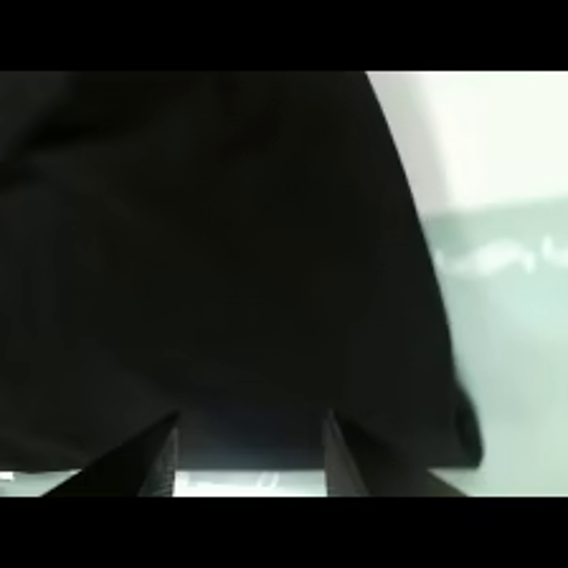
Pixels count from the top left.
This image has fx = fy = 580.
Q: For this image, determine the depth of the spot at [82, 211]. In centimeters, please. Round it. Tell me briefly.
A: In camera coordinates, the spot at [82, 211] has a depth of 30 cm.
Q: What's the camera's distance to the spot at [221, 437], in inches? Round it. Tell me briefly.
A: The spot at [221, 437] sits 12 in from the camera.
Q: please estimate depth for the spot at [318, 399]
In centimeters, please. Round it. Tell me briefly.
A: The spot at [318, 399] is at a depth of 26 cm.
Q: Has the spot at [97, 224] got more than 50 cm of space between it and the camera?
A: no
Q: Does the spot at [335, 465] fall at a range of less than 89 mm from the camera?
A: no
